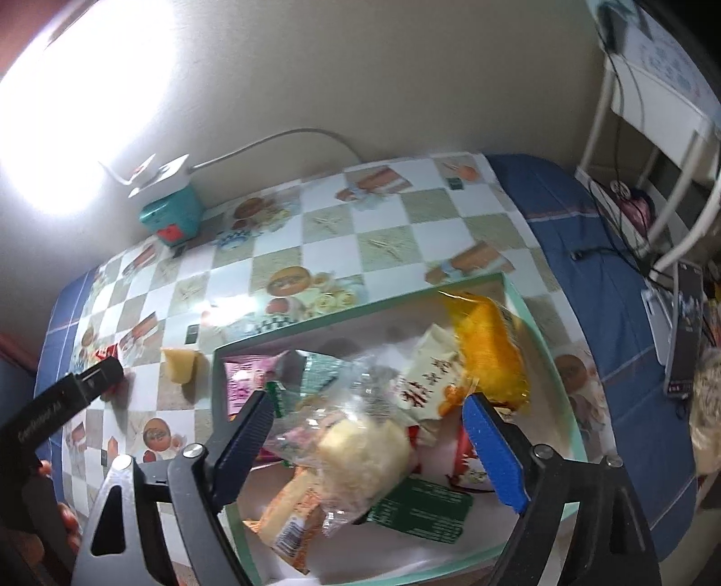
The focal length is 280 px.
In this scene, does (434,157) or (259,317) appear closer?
(259,317)

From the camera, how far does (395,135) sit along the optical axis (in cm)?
35.6

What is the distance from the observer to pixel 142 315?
1.029 feet

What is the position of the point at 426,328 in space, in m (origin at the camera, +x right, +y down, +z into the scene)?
(0.056, 0.010, 0.254)

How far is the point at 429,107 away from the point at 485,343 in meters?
0.35

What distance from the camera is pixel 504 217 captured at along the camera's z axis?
308 millimetres

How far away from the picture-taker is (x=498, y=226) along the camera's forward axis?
0.30 m

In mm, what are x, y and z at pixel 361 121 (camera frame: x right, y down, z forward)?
(-7, -286, 330)

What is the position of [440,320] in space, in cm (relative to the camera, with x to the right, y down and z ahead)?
(6.9, 0.3, 25.1)

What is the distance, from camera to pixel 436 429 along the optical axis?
20.1 centimetres

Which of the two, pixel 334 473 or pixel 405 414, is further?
pixel 405 414

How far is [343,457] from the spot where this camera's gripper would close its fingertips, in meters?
0.04

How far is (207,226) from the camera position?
0.38 meters

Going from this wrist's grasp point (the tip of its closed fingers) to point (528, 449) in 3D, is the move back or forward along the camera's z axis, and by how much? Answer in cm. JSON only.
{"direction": "back", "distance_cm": 6.2}

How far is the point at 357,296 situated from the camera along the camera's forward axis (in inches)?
11.07

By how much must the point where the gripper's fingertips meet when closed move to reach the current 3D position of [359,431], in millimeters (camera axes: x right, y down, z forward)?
(-4, 24, 9)

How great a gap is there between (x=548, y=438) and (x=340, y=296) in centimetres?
24.6

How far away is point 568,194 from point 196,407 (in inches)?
23.59

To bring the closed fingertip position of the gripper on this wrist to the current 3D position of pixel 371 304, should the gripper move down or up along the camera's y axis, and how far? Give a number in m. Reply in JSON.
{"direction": "up", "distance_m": 0.048}

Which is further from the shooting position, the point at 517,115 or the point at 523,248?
the point at 517,115

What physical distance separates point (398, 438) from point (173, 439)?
0.25 metres

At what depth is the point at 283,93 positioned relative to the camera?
26.9 cm

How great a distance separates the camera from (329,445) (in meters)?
0.14

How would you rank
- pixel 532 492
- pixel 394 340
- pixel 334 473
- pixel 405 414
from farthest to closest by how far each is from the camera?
pixel 394 340, pixel 405 414, pixel 334 473, pixel 532 492

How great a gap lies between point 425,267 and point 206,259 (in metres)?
0.30

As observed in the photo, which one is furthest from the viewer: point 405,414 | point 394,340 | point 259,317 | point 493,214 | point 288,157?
point 288,157

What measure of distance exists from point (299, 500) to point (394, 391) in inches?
4.34
